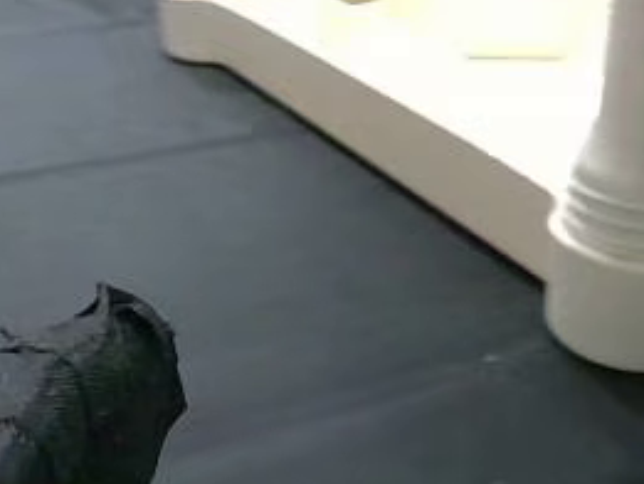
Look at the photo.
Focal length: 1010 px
Of the pair the spot at pixel (x=235, y=112) and the spot at pixel (x=339, y=211), the one farther out is the spot at pixel (x=235, y=112).
The direct distance between the spot at pixel (x=339, y=211) and the spot at pixel (x=30, y=183) works out to 0.127 m.
Looking at the spot at pixel (x=6, y=50) and the spot at pixel (x=381, y=309), what sits nearer the lens is the spot at pixel (x=381, y=309).
The estimated depth of the spot at pixel (x=94, y=477) from the camera is 0.084 m.
The spot at pixel (x=30, y=183) appears at a camera distance of 0.415 m.
Straight-line distance, the spot at pixel (x=166, y=351) to the spot at pixel (x=6, y=50): 0.511 m.
